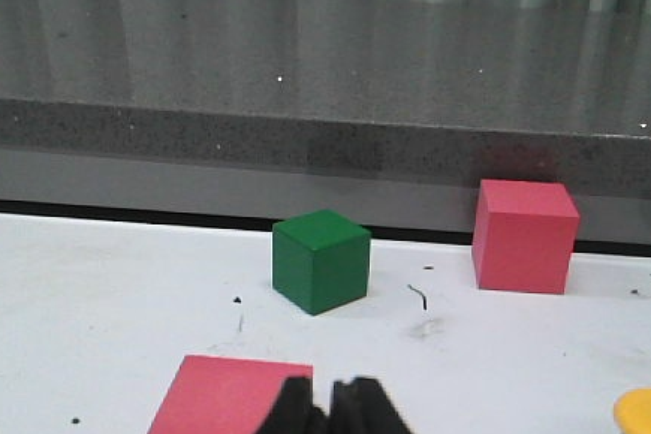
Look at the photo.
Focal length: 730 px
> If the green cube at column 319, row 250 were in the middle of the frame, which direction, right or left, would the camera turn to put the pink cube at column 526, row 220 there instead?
Right.
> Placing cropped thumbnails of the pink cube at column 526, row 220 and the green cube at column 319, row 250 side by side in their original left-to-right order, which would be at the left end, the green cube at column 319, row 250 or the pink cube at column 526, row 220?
The green cube.
